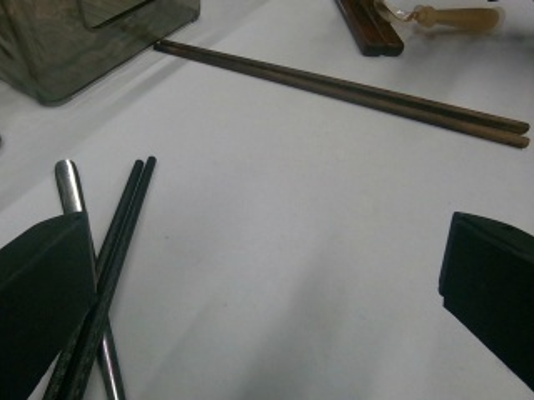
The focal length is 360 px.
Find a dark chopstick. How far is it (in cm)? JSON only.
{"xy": [494, 129], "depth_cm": 22.9}
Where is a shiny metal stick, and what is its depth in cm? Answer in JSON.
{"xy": [65, 169], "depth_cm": 17.6}
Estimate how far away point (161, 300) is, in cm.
14.2
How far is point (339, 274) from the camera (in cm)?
15.8
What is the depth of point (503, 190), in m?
0.200
